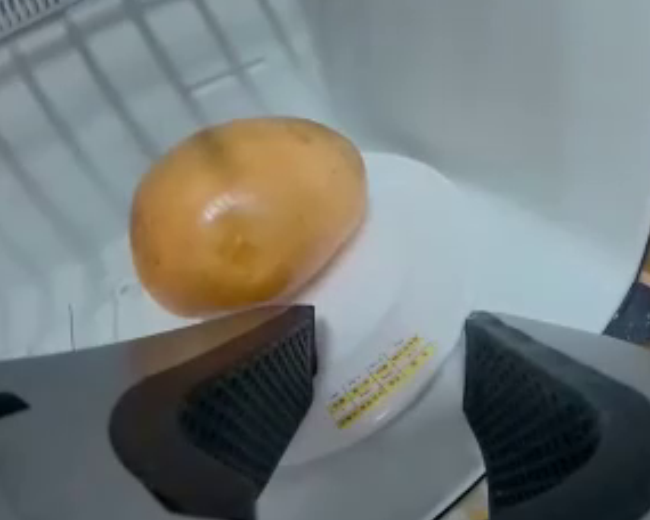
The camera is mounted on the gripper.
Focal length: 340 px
**Question:** What's the camera depth reading for point (267, 395)?
**Answer:** approx. 9.3 centimeters

**Question:** If I drew a straight line from point (274, 5) to point (309, 179), how long would it be?
**Answer:** approx. 13.5 centimeters

**Question:** What's the distance to point (309, 179) from the camera position?
**Answer:** approx. 12.0 centimeters

**Question:** distance camera point (587, 147)
**Answer:** approx. 9.0 centimeters

**Question:** Tell me if point (87, 1) is farther away than point (274, 5). Write 1 for yes and 0 for no.
**Answer:** 0

**Question:** Tell me the distance from the viewpoint to point (201, 65).
**Answer:** approx. 17.7 centimeters

